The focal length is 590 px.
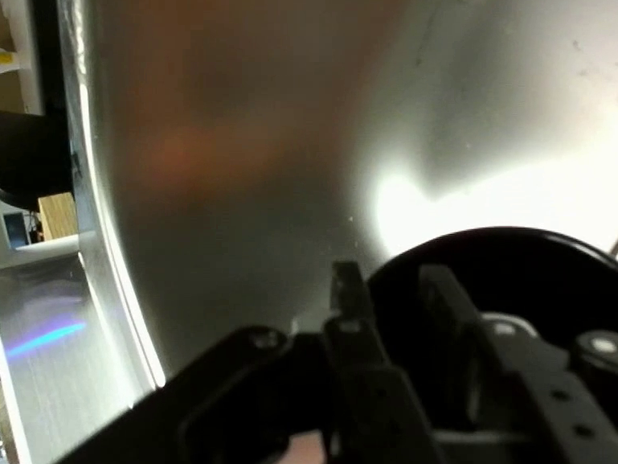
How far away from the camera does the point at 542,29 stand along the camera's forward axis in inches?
8.62

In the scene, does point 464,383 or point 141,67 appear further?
point 141,67

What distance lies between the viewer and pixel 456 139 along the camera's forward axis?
0.258 m

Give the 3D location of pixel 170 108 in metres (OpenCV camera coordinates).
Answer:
(-0.059, -0.053, 0.250)

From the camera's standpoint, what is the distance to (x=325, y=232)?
11.30 inches

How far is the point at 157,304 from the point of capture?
0.259 metres

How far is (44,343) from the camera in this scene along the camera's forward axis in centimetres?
35.5

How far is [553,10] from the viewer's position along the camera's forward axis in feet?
0.701

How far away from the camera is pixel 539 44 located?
222mm

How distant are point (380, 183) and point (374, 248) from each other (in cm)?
3.1

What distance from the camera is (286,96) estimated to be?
0.270 m

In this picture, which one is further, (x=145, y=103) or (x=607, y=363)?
(x=145, y=103)

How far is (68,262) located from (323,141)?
0.736ft

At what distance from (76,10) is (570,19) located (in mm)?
173

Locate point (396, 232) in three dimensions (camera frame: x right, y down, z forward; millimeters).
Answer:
(41, 0, 283)

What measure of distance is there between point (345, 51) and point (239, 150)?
0.210 feet

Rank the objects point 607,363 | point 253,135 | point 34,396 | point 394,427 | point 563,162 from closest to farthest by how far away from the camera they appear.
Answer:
point 394,427
point 607,363
point 563,162
point 253,135
point 34,396

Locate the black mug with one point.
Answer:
(525,277)
